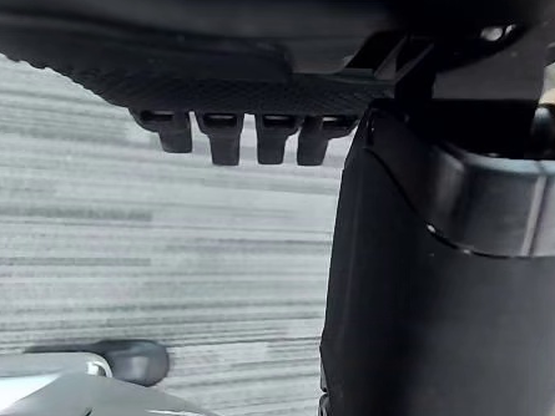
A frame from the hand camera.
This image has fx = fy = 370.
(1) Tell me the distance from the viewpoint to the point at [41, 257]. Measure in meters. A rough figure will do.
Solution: 0.52
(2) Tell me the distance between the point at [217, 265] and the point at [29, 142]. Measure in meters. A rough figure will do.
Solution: 0.33
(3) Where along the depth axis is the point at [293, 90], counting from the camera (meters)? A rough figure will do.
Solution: 0.07
